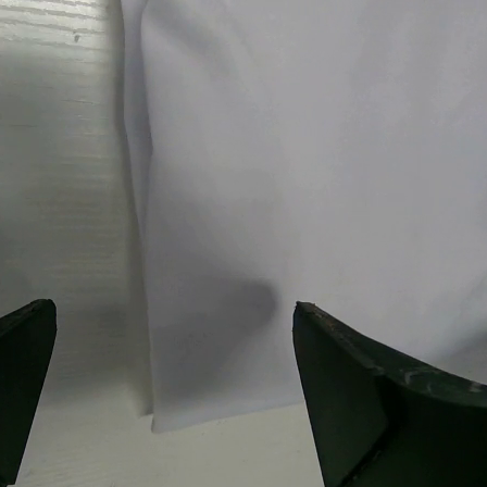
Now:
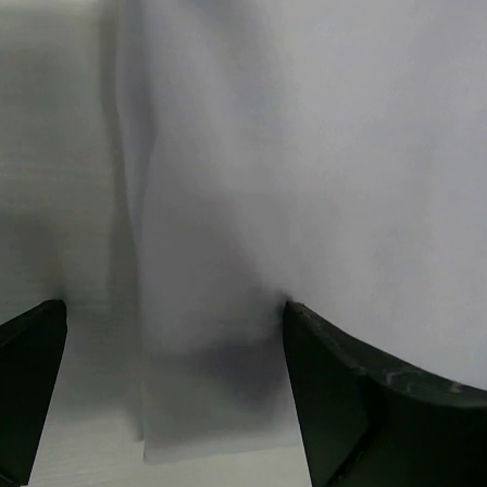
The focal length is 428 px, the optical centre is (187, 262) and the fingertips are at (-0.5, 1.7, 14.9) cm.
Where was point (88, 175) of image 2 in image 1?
[98, 185]
